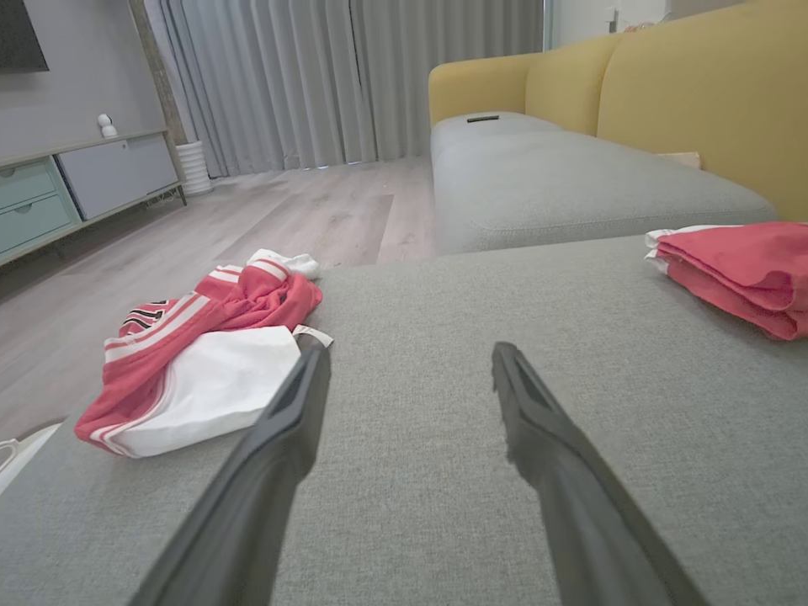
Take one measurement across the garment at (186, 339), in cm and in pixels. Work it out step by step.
Real size ≈ 20.3 cm
Endpoints: (76, 424), (283, 266)
Size in pixels = √((283 - 76)² + (424 - 266)²) = 260 px
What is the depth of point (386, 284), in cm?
44.6
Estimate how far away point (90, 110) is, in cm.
251.3
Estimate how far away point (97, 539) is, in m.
0.22
